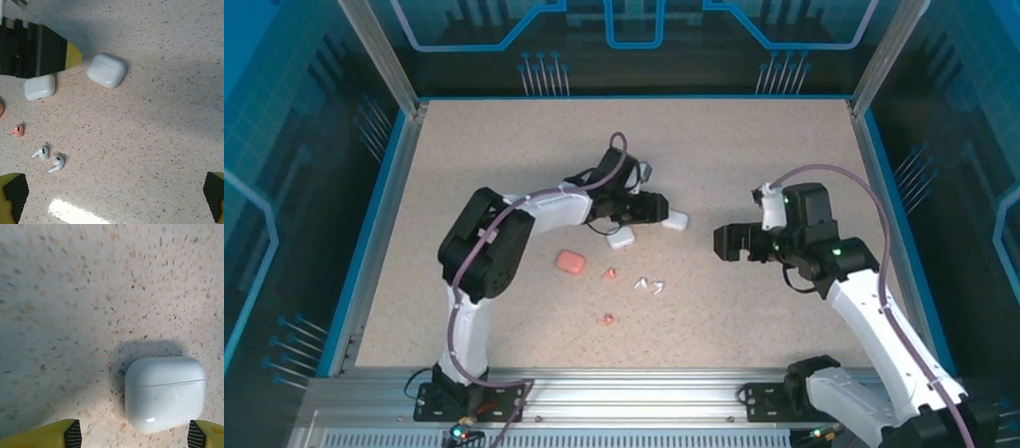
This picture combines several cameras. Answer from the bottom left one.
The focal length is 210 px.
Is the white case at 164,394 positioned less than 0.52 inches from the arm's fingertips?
no
